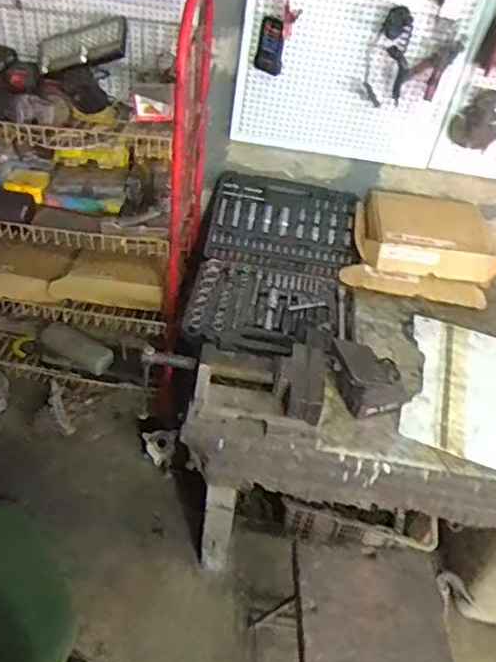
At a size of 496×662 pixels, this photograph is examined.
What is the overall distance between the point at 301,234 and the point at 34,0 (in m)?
0.82

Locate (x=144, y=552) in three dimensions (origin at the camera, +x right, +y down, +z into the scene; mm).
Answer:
(-251, 527, 1548)

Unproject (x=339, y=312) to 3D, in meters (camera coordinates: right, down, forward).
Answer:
(0.210, -0.047, 1.450)

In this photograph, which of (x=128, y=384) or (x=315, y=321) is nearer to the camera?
(x=315, y=321)

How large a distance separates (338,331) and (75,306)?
0.67 meters

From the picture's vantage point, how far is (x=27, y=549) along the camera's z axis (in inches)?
48.39

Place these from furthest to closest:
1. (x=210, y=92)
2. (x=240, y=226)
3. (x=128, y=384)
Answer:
(x=128, y=384) > (x=240, y=226) > (x=210, y=92)

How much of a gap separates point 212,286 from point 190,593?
0.70 m

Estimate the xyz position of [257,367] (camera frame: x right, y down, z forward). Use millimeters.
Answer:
(18, 70, 1276)

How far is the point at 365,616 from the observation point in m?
1.08

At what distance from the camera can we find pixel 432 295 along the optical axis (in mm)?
1503

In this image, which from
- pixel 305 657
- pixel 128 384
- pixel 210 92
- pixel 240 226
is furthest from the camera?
pixel 128 384

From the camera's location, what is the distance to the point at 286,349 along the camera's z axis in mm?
1307

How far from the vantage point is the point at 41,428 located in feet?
5.58

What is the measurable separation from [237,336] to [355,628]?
562mm

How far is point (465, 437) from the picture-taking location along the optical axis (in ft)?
4.20

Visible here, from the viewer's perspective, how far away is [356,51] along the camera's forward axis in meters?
1.32

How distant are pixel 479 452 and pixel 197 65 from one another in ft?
3.25

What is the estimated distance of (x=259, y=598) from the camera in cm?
158.1

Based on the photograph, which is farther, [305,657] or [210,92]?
[210,92]

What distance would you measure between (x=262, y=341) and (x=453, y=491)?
0.47 metres

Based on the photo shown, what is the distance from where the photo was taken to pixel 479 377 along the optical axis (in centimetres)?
140.9
